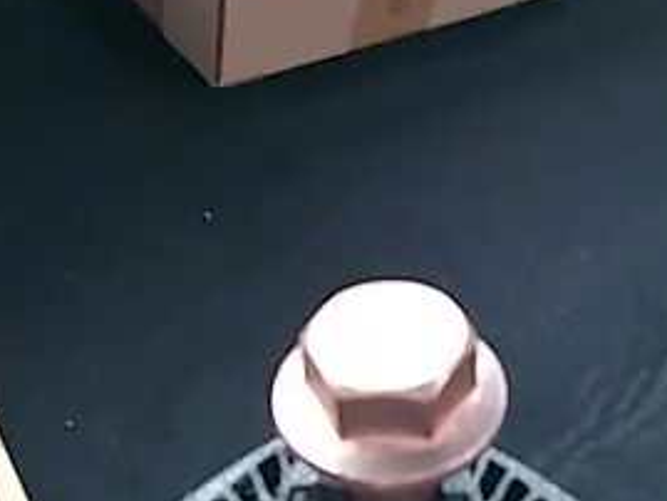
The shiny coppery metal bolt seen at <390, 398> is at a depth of 10.5 cm.
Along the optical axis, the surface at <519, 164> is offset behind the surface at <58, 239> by 7.1 cm.
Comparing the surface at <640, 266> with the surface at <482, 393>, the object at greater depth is the surface at <640, 266>.
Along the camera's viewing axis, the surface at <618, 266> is 41.2 cm out.
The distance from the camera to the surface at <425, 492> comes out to 10.9 cm.
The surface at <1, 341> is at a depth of 33.9 cm.
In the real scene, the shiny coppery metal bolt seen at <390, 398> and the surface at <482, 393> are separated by 1.2 cm, point to point.
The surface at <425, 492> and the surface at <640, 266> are 32.4 cm apart.
